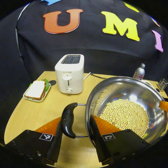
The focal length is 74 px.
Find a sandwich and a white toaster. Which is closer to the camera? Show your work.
Sandwich: at (36, 90), depth ~ 32.1 cm
White toaster: at (69, 73), depth ~ 28.0 cm
Depths: 28.0 < 32.1
Answer: white toaster
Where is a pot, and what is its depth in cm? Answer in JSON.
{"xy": [126, 109], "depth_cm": 20.9}
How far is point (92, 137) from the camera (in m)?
0.089
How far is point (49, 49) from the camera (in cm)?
47.9
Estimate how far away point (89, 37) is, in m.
0.434
